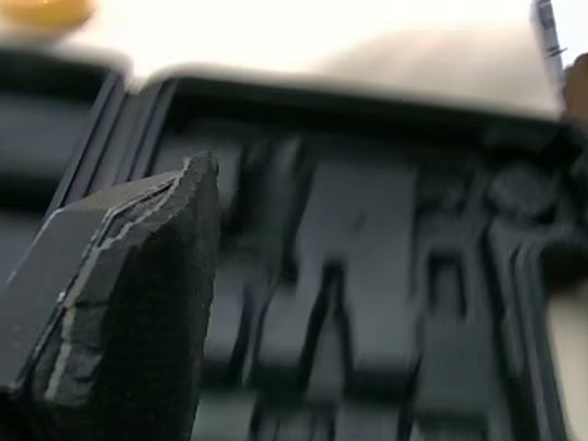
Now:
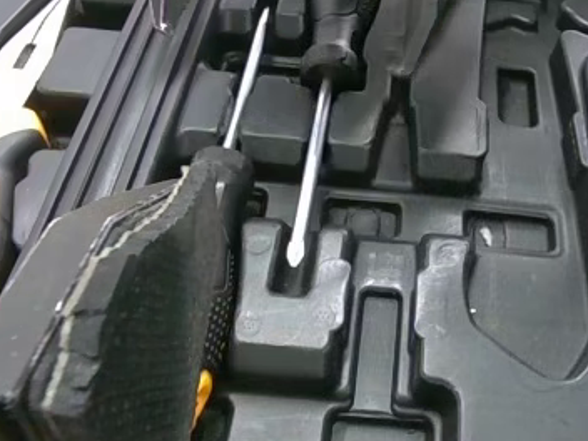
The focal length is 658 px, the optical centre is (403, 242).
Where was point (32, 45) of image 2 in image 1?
out of view
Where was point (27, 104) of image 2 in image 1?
out of view
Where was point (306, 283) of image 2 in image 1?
out of view
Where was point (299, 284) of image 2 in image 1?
out of view
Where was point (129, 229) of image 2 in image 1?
on the gripper
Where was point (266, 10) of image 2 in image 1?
hidden
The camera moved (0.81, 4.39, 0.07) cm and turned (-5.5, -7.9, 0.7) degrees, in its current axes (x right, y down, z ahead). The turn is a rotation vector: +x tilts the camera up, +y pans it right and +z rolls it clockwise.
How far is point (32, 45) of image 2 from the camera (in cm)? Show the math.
In image 1: out of view, so can't triangulate
Depth ≈ 21.0 cm
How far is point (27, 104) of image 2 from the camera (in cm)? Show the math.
In image 1: out of view, so can't triangulate
Depth ≈ 19.4 cm
